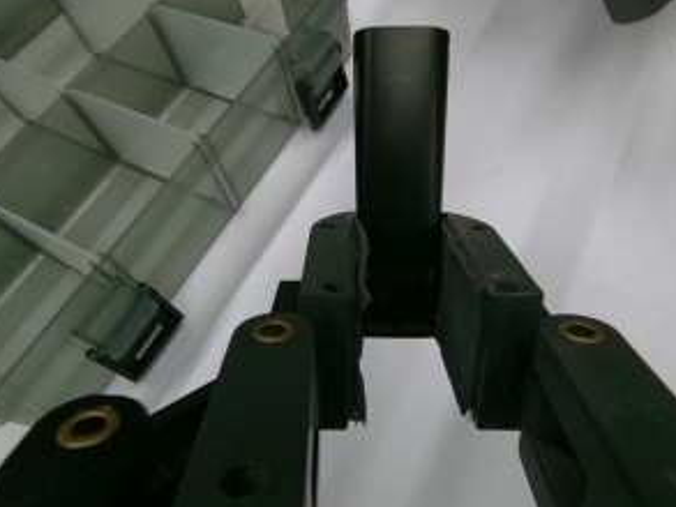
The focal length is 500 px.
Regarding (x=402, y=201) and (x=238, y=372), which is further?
(x=402, y=201)

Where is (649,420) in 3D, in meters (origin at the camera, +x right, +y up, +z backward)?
(0.035, -0.019, -0.054)

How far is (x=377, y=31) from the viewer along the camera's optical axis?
0.281ft

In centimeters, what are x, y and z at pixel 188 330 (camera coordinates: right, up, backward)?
(-5.2, -2.7, -17.8)

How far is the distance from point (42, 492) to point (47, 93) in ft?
0.617

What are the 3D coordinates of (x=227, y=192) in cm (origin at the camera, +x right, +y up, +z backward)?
(-4.0, 2.2, -18.7)

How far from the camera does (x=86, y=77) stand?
0.625 ft

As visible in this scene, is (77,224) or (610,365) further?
(77,224)

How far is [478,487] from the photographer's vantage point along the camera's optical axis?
0.458 ft

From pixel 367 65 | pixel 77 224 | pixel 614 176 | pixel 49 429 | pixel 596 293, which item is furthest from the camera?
pixel 77 224

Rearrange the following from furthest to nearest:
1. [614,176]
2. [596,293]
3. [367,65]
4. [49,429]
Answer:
[614,176] → [596,293] → [367,65] → [49,429]

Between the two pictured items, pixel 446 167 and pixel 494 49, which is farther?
pixel 494 49

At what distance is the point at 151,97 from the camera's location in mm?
221

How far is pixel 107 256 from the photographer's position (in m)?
0.146

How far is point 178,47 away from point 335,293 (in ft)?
0.593

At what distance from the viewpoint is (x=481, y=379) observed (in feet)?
0.258

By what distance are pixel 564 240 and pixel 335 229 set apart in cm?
11.1

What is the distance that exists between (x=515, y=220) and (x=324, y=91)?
91 mm

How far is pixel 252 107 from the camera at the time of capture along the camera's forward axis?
178 mm

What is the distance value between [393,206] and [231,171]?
104mm

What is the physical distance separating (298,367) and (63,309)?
0.338ft

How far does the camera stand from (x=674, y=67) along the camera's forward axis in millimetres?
203

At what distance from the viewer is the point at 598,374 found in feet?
0.202
